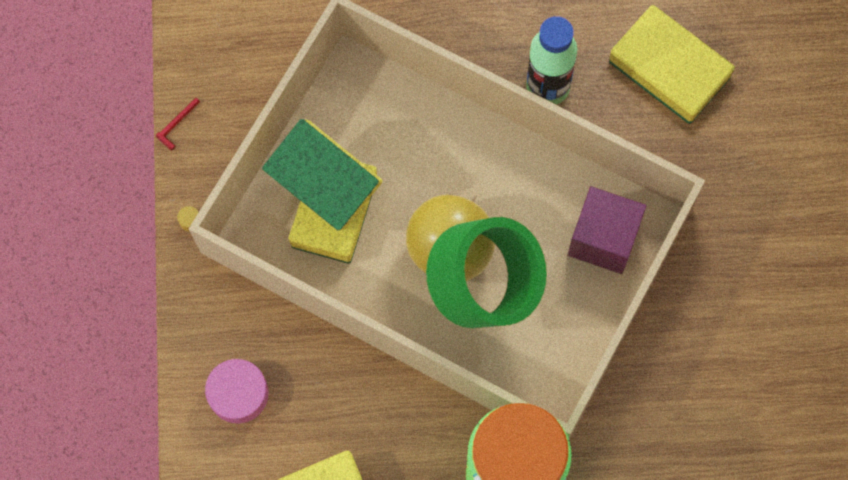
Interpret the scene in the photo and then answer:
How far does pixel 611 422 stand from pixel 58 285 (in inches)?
48.26

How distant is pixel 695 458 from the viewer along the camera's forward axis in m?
1.450

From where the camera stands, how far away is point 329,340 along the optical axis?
58.51 inches

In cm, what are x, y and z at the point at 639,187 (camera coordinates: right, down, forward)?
(20.2, -4.9, 152.2)

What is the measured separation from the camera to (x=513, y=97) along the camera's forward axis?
148.8cm

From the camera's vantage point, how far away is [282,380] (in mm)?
1476

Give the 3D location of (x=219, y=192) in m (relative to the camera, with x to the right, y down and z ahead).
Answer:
(-0.182, -0.042, 1.450)

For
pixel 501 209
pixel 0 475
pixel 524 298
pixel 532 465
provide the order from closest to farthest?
pixel 532 465 → pixel 524 298 → pixel 501 209 → pixel 0 475

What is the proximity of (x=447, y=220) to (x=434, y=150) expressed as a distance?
12.5cm

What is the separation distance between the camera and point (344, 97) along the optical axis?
1.553m

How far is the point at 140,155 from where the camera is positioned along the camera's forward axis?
8.230 ft

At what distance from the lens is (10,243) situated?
2.470 m

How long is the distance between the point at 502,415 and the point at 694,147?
1.222ft

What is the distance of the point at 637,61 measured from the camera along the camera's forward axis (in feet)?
5.035

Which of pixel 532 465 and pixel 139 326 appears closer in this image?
pixel 532 465

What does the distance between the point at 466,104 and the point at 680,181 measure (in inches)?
8.76

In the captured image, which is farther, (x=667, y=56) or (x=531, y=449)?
(x=667, y=56)
